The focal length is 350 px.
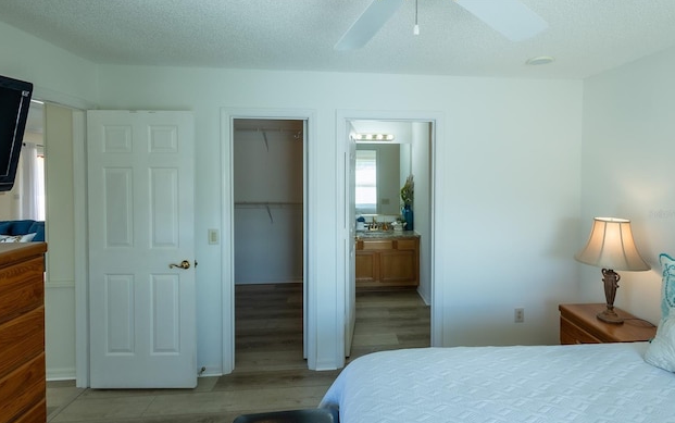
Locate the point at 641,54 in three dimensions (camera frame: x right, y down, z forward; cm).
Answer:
(198, -102, 228)

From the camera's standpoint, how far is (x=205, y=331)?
2.71 m

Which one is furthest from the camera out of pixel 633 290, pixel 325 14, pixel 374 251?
pixel 374 251

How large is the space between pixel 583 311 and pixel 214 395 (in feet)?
8.56

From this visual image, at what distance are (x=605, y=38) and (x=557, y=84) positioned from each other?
0.83 metres

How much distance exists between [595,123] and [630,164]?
0.50m

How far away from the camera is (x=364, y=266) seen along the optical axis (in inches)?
181

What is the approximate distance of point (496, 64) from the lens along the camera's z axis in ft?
8.25

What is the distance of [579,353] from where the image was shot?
1622 mm

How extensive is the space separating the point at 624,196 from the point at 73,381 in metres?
4.23

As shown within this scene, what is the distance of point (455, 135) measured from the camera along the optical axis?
111 inches

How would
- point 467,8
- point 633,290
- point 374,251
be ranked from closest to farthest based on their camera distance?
point 467,8 < point 633,290 < point 374,251

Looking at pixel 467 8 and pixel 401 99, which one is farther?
pixel 401 99

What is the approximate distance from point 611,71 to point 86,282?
4126 mm

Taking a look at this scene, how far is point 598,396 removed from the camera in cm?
129

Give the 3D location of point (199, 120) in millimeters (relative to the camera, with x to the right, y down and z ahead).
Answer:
(-1040, -688, 2643)

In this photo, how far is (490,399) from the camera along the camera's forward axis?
4.14ft

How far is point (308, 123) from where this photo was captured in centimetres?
273

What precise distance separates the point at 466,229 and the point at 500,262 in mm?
403

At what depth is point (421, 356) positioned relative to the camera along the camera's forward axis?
63.4 inches

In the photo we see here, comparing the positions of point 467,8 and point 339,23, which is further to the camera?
point 339,23

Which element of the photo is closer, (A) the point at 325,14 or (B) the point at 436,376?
(B) the point at 436,376

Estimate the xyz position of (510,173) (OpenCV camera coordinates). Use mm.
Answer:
(1417, -311, 2865)
